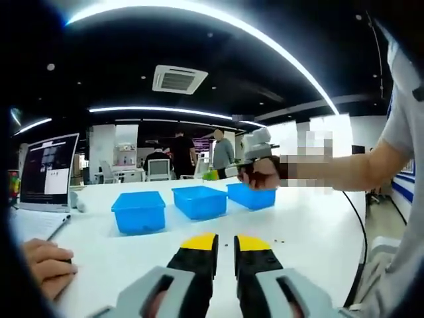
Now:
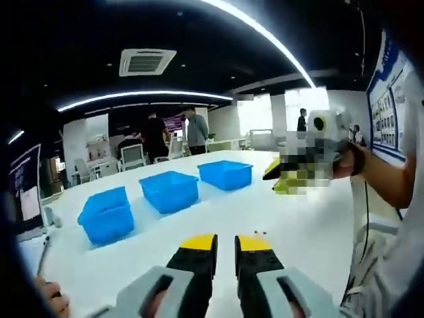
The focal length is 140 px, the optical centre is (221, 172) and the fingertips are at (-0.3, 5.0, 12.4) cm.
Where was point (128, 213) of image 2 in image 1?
[161, 213]
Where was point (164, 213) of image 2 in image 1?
[194, 219]
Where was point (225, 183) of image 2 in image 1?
[251, 203]
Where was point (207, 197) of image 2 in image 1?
[233, 212]
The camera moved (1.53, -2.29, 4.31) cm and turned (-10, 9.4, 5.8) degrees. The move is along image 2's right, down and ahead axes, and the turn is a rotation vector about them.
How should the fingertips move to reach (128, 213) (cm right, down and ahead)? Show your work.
Same point in image 1: (161, 213)
Lens distortion: too large to triangulate
Estimated depth ≈ 21.2 cm
Right of the camera ≈ -17.4 cm
Down from the camera ≈ 7.7 cm
From the fingertips = (right, down, depth) − fingertips = (-17.4, 7.7, 21.2) − (-0.3, 5.0, 12.4) = (-17.1, 2.7, 8.8) cm
Would the fingertips close on that exact spot? no
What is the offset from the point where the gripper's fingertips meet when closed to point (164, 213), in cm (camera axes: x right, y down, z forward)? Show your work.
Same point in image 1: (194, 219)
Lens distortion: small
Without the rotation = (194, 219) rotated by (10, -9.4, -5.8) degrees = (175, 198)
Parallax in y = 198 − 213 = -15 px
Pixels from centre = 198 − 172 = 26 px
Depth = (focal length × move down − pixels from centre × move ahead) ÷ parallax = (140 × (-2.29) − 26 × 4.31) ÷ (-15) = (-320.6 − 112.06) ÷ (-15) = -432.66 ÷ (-15) = 28.8 cm
Right of the camera ≈ -12.9 cm
Down from the camera ≈ 9.4 cm
From the fingertips = (right, down, depth) − fingertips = (-12.9, 9.4, 28.8) − (-0.3, 5.0, 12.4) = (-12.6, 4.4, 16.4) cm
Would the fingertips close on that exact spot? no
